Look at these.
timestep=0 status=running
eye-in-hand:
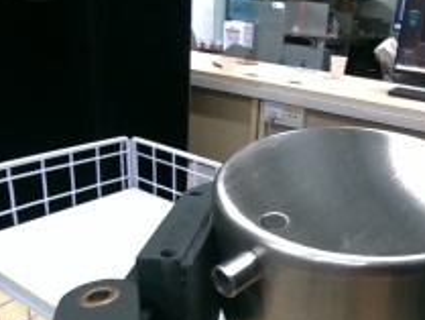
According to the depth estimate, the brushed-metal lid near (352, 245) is 6.2 centimetres from the camera.
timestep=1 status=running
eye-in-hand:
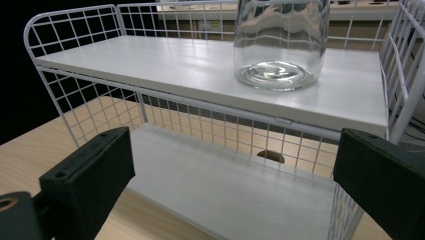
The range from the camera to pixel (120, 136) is 8.3 centimetres.
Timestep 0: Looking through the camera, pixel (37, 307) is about 28.8 centimetres away.
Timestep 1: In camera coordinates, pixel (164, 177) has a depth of 35.1 centimetres.
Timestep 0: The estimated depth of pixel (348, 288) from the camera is 6.0 centimetres.
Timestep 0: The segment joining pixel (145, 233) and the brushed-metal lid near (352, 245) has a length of 31.3 centimetres.
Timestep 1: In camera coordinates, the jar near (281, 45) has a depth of 14.0 centimetres.
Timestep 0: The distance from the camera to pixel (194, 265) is 7.2 centimetres.
